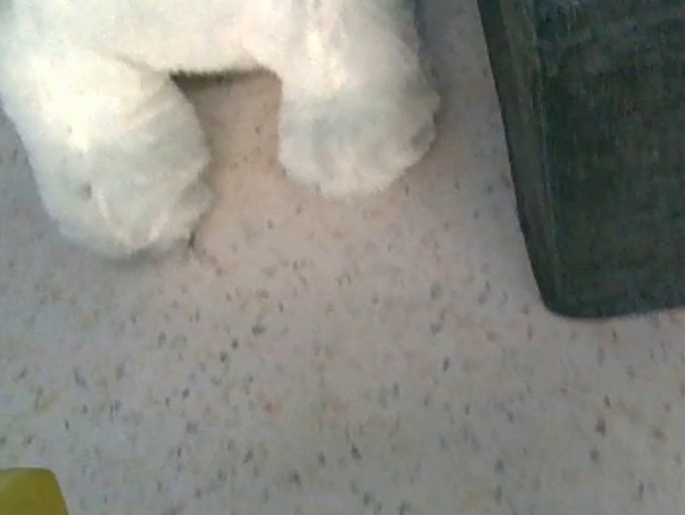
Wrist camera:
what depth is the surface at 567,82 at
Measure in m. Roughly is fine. Looks like 0.13 meters.
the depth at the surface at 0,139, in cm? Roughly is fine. Around 31 centimeters.
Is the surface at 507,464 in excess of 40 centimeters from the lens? no
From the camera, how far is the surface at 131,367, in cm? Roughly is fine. The surface at 131,367 sits about 24 centimeters away.
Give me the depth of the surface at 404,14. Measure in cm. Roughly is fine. It's about 21 centimeters away.
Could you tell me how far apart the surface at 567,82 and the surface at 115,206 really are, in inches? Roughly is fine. Roughly 6 inches in a straight line.
